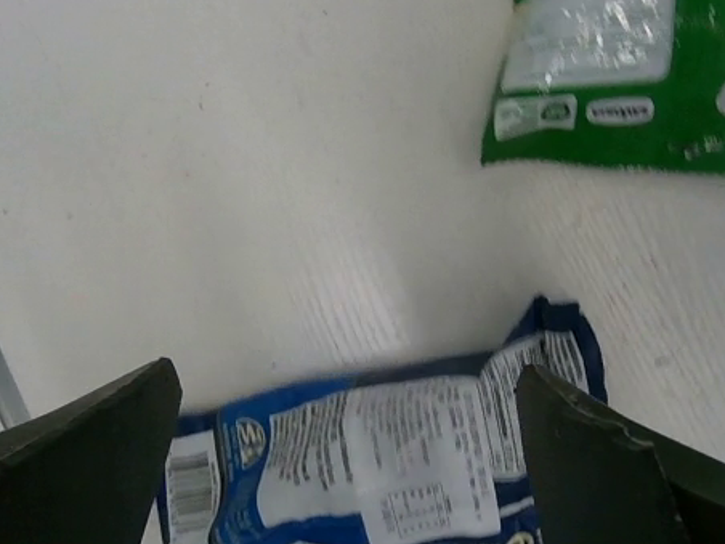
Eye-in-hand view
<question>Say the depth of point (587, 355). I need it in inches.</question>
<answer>Around 8.8 inches.</answer>
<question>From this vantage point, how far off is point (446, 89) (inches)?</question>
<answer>10.4 inches.</answer>
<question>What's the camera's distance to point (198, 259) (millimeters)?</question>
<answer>Its depth is about 293 millimeters.</answer>
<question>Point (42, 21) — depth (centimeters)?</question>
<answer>It's about 31.0 centimeters away.</answer>
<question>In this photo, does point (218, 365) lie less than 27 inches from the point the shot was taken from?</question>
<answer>Yes.</answer>
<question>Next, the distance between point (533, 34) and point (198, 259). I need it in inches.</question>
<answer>Estimated: 6.7 inches.</answer>
